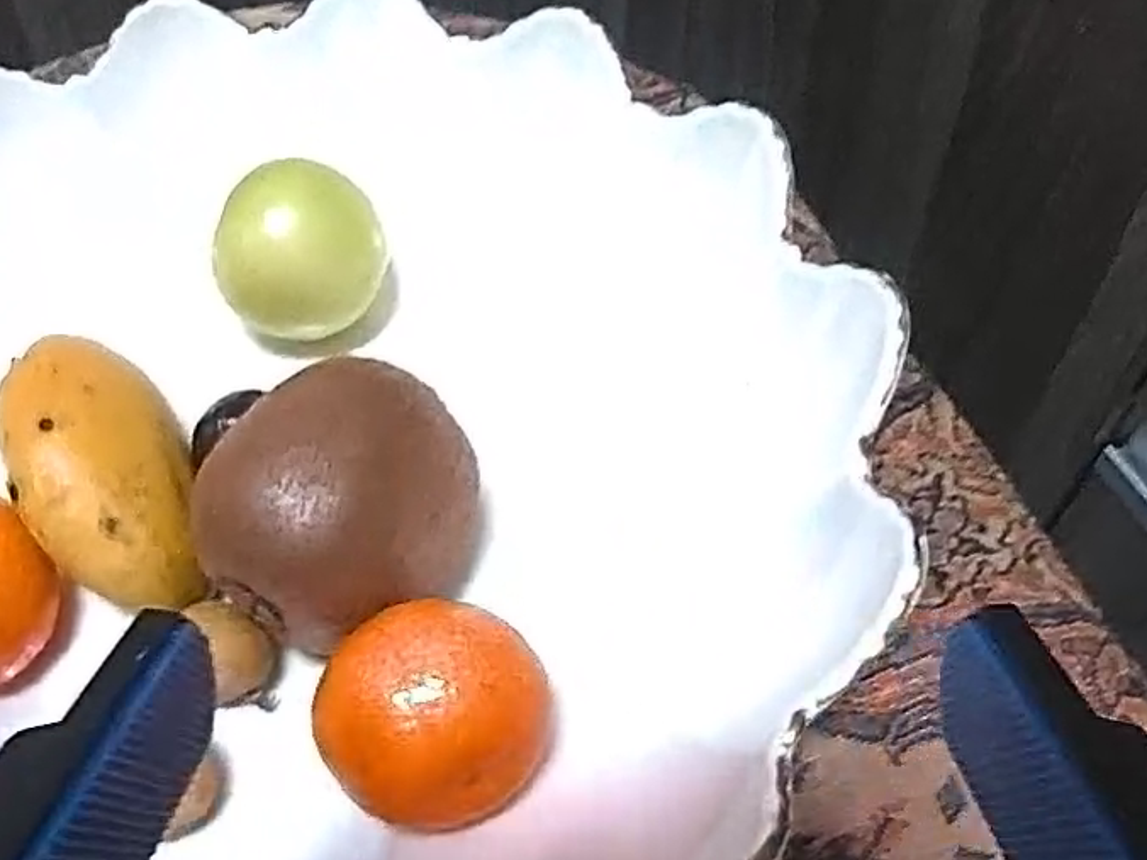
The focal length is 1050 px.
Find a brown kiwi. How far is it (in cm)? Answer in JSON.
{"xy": [336, 497], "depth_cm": 19.3}
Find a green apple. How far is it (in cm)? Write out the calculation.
Pixel: (299, 248)
Edge pixels: (213, 266), (386, 242)
Apparent size = √((386 - 213)² + (266 - 242)²) = 175 px
Actual size ≈ 4.6 cm
Distance from the camera = focal length × actual size / apparent size = 1050 × 4.6 / 175 = 27.6 cm
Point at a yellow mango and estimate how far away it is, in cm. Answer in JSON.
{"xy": [95, 472], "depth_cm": 20.4}
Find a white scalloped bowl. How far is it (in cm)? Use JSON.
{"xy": [647, 859], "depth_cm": 15.7}
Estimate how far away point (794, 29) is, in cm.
45.3
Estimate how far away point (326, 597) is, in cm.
19.3
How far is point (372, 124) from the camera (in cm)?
29.8
